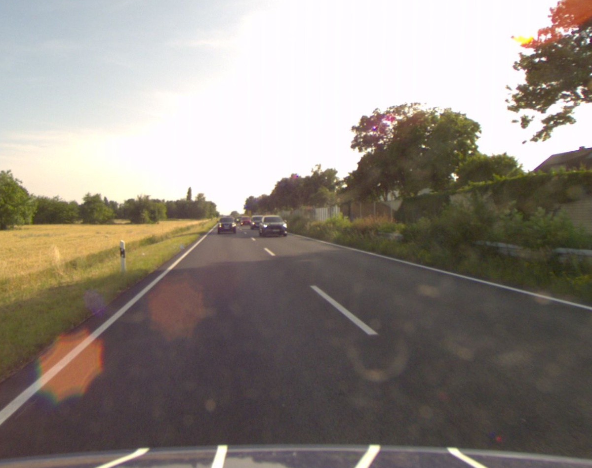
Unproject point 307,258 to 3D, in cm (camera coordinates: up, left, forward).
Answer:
(-92, -25, 1715)

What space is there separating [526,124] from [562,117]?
9.28 ft

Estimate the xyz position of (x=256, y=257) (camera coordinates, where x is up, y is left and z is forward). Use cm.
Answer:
(-93, 174, 1799)

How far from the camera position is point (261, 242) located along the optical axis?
27.5 metres

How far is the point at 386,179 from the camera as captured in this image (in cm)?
6545

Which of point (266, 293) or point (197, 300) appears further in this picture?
point (266, 293)

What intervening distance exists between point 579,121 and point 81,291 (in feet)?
89.7

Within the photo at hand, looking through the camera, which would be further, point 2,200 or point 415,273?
point 2,200

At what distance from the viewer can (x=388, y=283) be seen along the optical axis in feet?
36.9

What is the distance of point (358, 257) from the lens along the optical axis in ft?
56.9

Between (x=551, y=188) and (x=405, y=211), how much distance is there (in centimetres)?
2147

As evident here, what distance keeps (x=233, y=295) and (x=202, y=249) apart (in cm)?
1354

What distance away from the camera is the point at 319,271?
13.5m

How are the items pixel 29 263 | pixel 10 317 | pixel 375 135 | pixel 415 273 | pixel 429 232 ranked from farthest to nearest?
pixel 375 135, pixel 29 263, pixel 429 232, pixel 415 273, pixel 10 317

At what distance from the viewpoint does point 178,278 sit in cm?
1194

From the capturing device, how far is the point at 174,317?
7451 mm

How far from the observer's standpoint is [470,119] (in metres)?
56.7

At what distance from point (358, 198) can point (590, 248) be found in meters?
68.9

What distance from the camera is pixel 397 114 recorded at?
208 ft

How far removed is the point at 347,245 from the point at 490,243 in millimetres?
10719

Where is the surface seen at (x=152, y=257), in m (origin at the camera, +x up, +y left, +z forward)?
(-1.01, 6.19, 18.31)

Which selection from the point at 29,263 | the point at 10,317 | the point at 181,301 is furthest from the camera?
the point at 29,263

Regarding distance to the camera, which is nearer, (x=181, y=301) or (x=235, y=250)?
(x=181, y=301)
